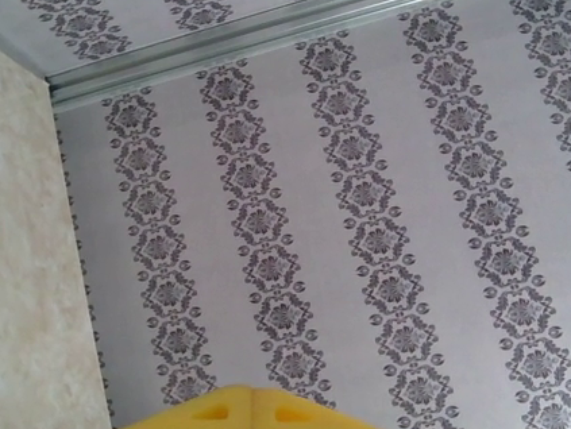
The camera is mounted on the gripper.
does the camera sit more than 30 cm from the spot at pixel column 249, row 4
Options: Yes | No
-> Yes
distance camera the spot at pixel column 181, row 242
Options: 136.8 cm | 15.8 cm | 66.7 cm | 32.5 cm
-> 66.7 cm
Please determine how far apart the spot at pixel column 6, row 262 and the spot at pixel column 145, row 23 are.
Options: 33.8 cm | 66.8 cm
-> 33.8 cm
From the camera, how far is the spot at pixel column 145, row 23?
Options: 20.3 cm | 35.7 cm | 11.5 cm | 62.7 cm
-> 62.7 cm
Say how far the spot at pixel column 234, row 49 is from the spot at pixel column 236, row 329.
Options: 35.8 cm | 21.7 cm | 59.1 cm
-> 35.8 cm
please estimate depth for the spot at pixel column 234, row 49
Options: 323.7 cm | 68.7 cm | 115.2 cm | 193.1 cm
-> 68.7 cm
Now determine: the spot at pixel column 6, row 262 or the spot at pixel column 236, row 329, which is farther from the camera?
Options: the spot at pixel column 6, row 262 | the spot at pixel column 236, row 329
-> the spot at pixel column 236, row 329
